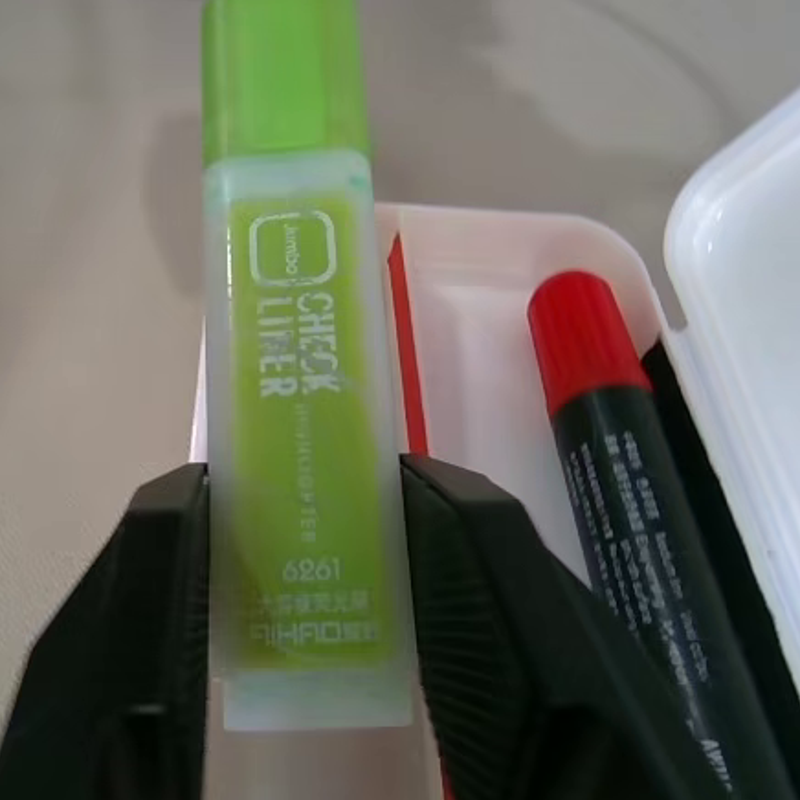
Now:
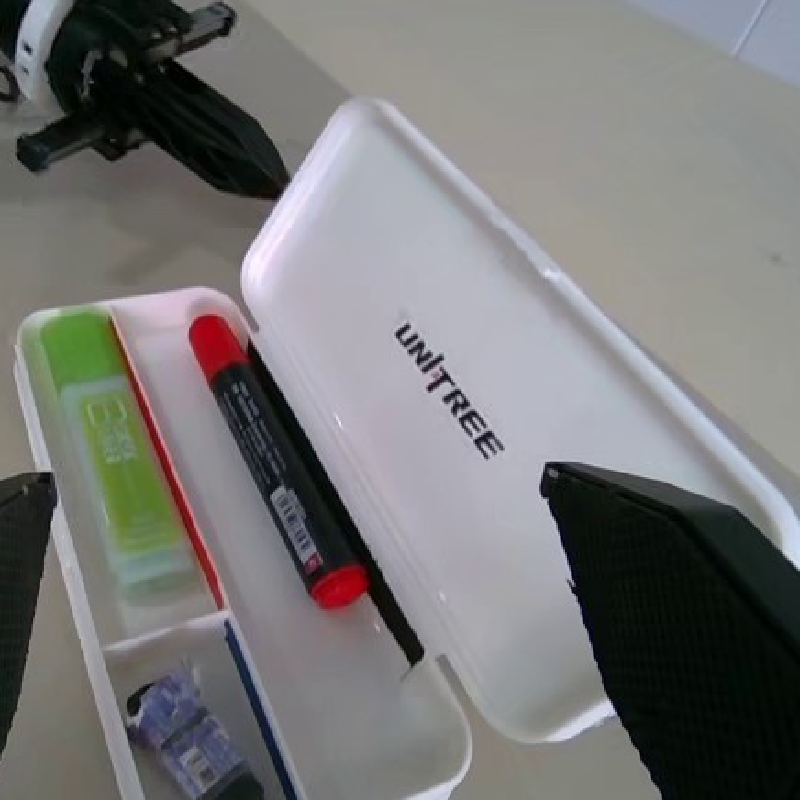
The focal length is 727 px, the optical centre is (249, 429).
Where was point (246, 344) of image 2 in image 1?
[650, 347]
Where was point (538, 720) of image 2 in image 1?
out of view
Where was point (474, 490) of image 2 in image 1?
out of view
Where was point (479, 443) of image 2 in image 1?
out of view
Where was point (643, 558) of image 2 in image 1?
on the gripper
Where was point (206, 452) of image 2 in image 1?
hidden
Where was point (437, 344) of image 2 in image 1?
out of view
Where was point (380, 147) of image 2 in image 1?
out of view
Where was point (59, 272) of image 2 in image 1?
hidden
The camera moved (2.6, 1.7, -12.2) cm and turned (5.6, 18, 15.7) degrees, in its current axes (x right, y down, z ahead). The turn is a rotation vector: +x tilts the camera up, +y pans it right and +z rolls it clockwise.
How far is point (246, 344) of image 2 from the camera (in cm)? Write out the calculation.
Same point in image 1: (650, 347)
Lens distortion: small
Corrected for the turn = (650, 347) rotated by (-5.6, -18, -15.7) degrees = (366, 359)
Parallax in x = 366 - 246 = 120 px
Pixels from centre = 366 - 249 = 117 px
Depth = (focal length × move right - pixels from centre × move ahead) / parallax = (727 × 2.6 - 117 × (-12.2)) / 120 = (1890.2 - (-1427.4)) / 120 = 3317.6 / 120 = 27.6 cm
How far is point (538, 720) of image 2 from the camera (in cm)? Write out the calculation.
Same point in image 1: out of view, so can't triangulate
Depth ≈ 18.1 cm
